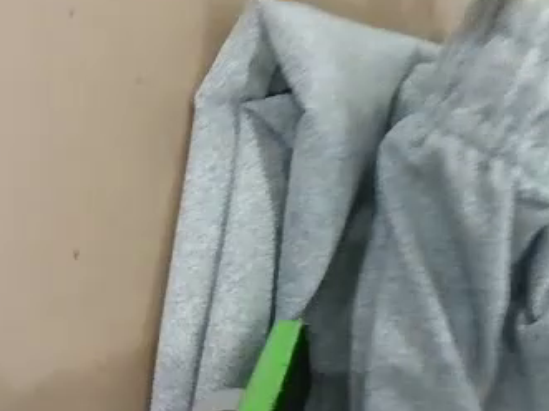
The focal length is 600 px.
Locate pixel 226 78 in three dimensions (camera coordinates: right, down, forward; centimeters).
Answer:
(-1.3, -3.3, 15.2)

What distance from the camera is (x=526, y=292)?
121 mm

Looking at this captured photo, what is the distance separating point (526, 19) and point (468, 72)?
0.060 ft

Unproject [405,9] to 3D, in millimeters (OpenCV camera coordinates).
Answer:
(48, -72, 208)

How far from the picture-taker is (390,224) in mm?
128

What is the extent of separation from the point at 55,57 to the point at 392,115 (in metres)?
0.086

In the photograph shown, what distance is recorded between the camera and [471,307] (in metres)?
0.123

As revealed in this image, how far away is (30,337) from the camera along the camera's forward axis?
13.3cm

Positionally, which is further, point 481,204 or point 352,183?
point 352,183

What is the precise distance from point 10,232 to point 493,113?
11.1 centimetres

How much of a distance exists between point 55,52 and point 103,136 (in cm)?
2.3

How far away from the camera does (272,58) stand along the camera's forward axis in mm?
149

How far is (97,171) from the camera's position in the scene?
0.141 meters

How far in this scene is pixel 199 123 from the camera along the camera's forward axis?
0.155m

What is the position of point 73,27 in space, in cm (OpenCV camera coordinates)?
(-4.8, -4.1, 13.2)

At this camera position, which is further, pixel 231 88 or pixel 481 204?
pixel 231 88

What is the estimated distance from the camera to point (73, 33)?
132 mm

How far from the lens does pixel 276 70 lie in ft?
0.497

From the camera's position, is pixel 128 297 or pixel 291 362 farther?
pixel 128 297

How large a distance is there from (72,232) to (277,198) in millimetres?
54

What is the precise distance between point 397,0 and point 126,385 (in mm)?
157
